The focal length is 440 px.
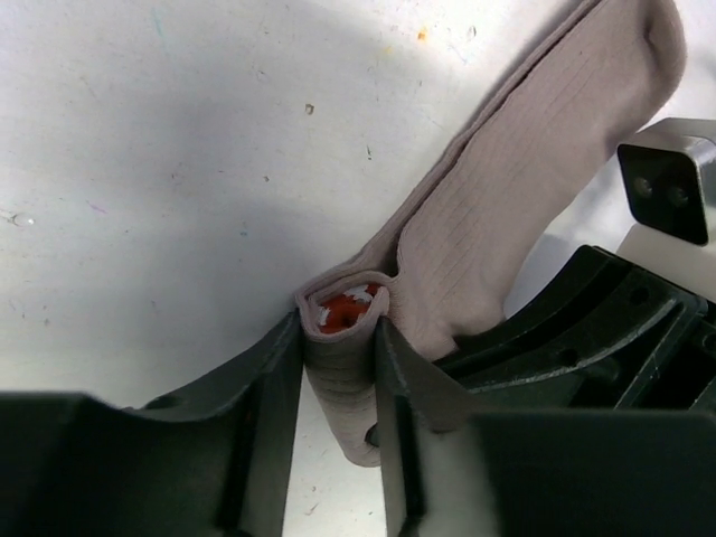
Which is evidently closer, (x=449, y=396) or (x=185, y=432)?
(x=185, y=432)

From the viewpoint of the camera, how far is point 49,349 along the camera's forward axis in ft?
0.37

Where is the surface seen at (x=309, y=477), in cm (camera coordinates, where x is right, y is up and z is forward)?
(-2.1, -9.2, 19.5)

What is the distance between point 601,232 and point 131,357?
24.5 cm

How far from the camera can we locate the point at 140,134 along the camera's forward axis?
103mm

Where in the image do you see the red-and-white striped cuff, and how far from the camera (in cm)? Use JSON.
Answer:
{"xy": [349, 308], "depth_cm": 14.9}

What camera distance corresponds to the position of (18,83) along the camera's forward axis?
8.7cm

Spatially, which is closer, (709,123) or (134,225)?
(134,225)

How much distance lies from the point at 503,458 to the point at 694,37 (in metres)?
0.28

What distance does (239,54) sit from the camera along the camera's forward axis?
0.11m

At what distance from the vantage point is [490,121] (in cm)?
16.1

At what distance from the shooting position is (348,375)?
14.4 cm

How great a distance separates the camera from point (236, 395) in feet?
0.26

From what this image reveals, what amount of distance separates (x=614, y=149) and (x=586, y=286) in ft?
0.24

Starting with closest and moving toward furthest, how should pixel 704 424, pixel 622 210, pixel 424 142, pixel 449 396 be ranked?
pixel 704 424 → pixel 449 396 → pixel 424 142 → pixel 622 210

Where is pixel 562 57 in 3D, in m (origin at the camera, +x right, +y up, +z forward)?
(0.078, 0.081, 0.164)

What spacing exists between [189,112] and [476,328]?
140 mm

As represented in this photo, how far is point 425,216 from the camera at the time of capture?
162mm
